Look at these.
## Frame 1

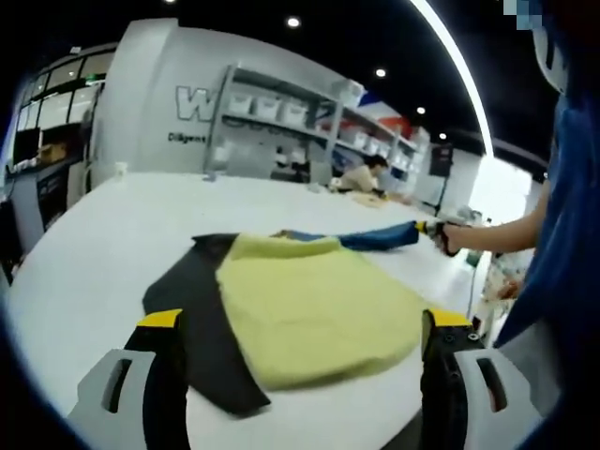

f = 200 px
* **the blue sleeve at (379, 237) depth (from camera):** 0.546 meters
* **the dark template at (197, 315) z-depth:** 0.210 meters
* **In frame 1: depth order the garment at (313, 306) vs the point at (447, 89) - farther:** The point at (447, 89)
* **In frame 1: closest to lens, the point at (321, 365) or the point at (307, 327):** The point at (321, 365)
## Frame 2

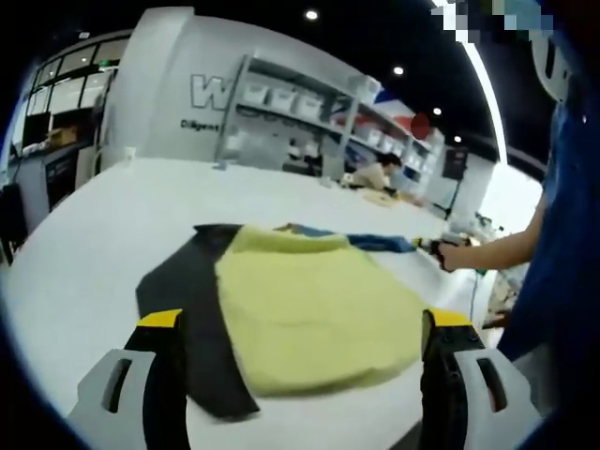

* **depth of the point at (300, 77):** 2.056 meters
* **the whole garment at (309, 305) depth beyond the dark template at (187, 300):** 0.061 meters
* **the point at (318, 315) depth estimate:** 0.257 meters
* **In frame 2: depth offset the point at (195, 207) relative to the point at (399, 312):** 0.151 meters
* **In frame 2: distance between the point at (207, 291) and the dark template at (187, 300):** 0.033 meters
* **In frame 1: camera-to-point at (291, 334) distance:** 0.227 meters
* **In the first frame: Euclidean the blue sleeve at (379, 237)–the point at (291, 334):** 0.407 meters
